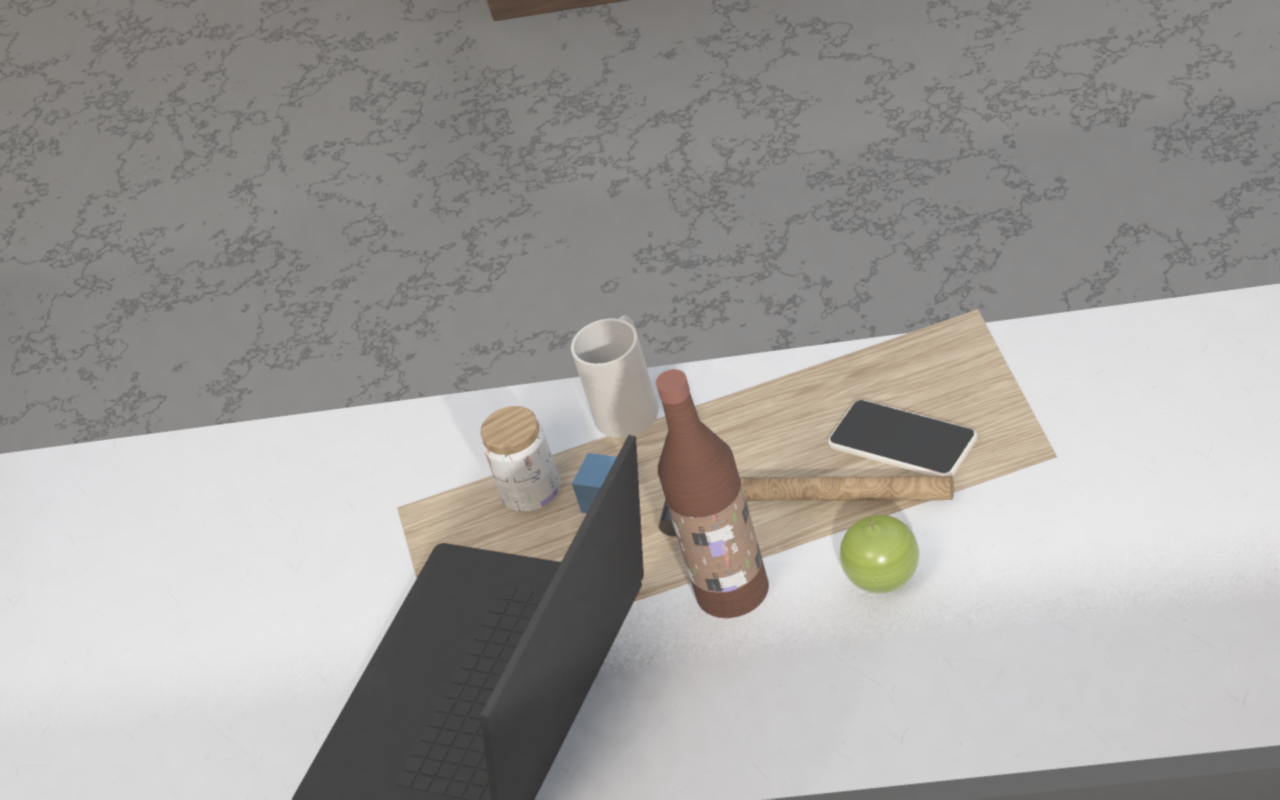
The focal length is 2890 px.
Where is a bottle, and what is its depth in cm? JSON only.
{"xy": [708, 508], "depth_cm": 280.1}
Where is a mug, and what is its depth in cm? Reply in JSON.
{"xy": [615, 377], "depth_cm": 306.9}
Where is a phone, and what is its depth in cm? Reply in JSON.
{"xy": [902, 439], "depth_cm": 302.5}
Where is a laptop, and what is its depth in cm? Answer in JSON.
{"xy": [465, 652], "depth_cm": 293.9}
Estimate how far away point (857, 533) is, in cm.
285.9
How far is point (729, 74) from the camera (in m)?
4.578
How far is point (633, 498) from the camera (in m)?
2.852
